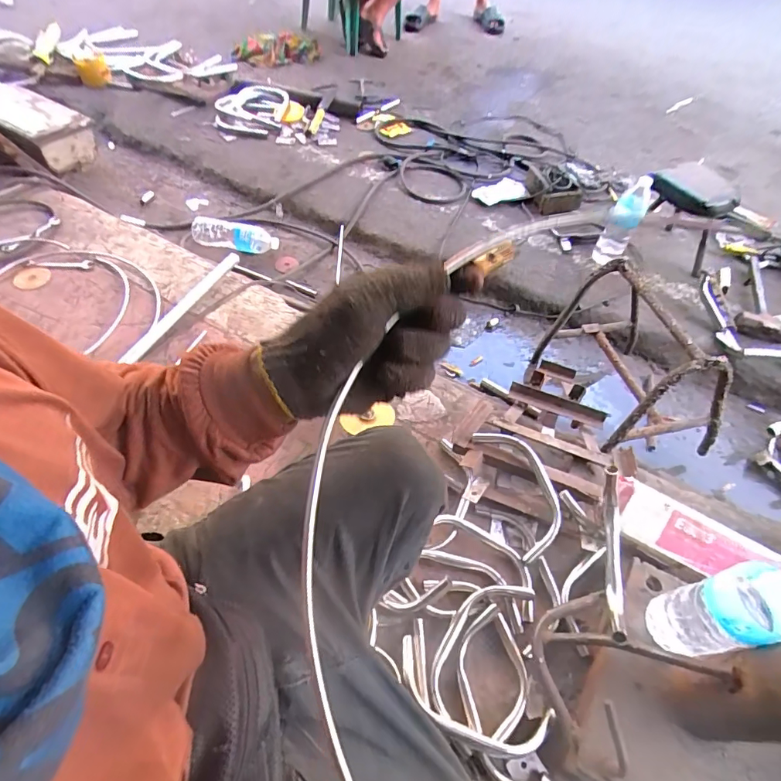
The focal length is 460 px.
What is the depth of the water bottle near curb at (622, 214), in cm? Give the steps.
Edges: (649, 175), (597, 264)
Physical size ≈ 30.4 cm
Apparent size = sqrt((649 - 597)^2 + (264 - 175)^2) = 103 px
Depth = focal length * physical size / apparent size = 460 * 30.4 / 103 = 135.8 cm
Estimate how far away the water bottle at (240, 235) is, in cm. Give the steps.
Edges: (190, 229), (279, 244)
Physical size ≈ 27.3 cm
Apparent size = sqrt((279 - 190)^2 + (244 - 229)^2) = 90 px
Depth = focal length * physical size / apparent size = 460 * 27.3 / 90 = 139.5 cm
